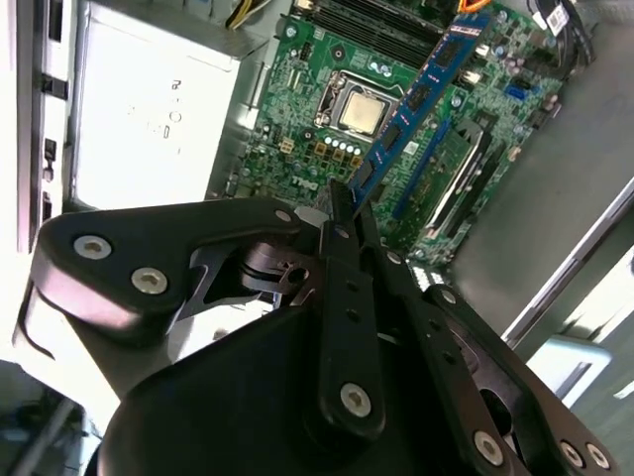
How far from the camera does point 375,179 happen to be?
0.493 feet

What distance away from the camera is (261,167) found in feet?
1.243

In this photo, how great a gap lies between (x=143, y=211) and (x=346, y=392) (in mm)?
60

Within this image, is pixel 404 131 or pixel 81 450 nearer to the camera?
pixel 404 131

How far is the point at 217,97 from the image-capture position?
21.2cm

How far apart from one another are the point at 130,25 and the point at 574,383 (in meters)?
0.626

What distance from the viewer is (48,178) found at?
0.223 meters

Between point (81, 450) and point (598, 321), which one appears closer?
point (598, 321)

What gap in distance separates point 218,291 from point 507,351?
81 mm

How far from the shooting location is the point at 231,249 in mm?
101

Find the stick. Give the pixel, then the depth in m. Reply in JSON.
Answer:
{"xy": [421, 99], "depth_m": 0.146}

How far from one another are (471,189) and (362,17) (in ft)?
0.621

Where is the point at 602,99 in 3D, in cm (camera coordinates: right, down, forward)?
(21.9, -10.3, 29.7)

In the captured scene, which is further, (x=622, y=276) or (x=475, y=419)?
(x=622, y=276)

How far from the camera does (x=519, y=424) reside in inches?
3.60

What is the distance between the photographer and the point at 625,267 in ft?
1.512

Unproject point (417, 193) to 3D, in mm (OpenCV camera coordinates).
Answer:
(94, -38, 361)

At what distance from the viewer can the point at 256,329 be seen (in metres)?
0.080
